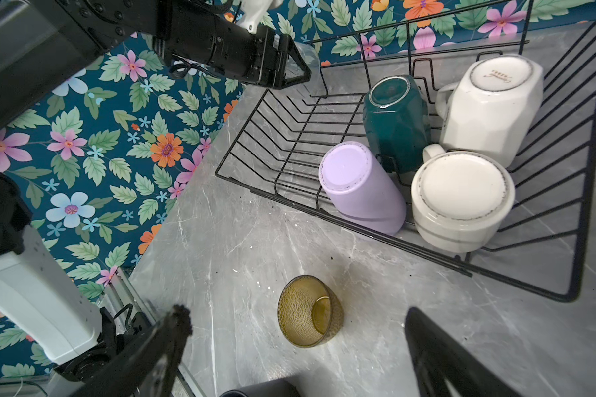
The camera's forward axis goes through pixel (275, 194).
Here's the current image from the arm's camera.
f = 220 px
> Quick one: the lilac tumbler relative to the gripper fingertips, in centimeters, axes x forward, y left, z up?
(13.2, -7.2, 5.0)
